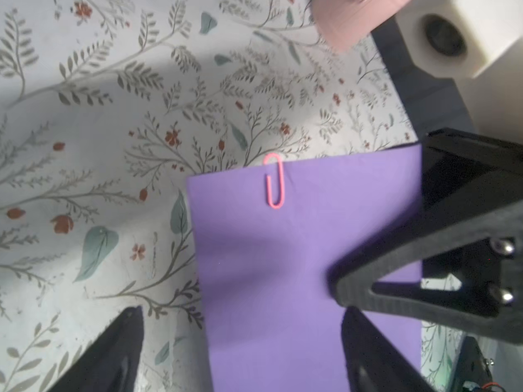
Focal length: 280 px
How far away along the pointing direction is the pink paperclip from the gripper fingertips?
The pink paperclip lies ahead of the gripper tips, along the gripper axis, by 0.030 meters.
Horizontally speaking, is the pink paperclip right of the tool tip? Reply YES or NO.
YES
